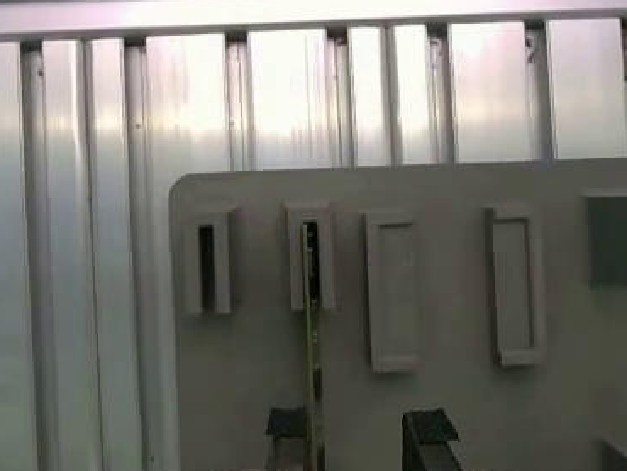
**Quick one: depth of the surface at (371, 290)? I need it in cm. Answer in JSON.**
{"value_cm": 24.8}

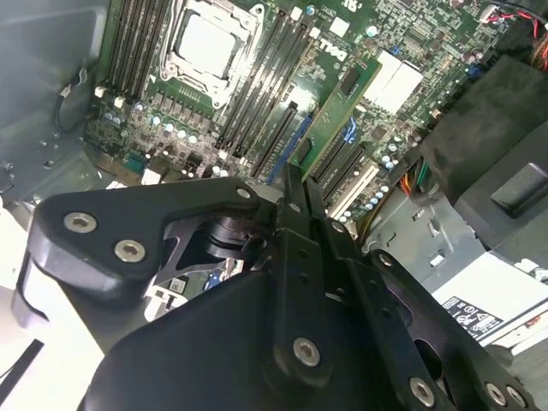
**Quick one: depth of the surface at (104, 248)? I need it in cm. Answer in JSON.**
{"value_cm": 7.2}

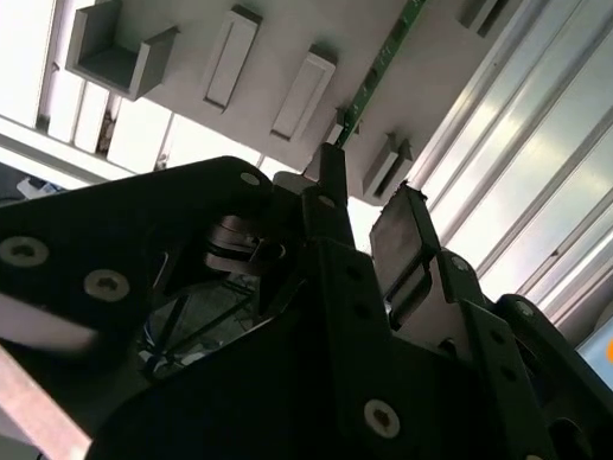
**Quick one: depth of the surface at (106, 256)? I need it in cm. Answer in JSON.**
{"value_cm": 7.7}

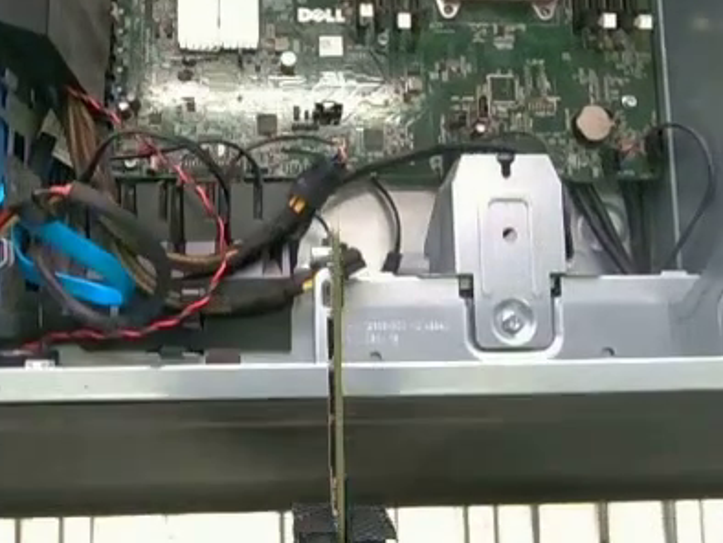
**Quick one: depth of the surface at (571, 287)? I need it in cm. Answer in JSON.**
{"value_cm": 32.2}

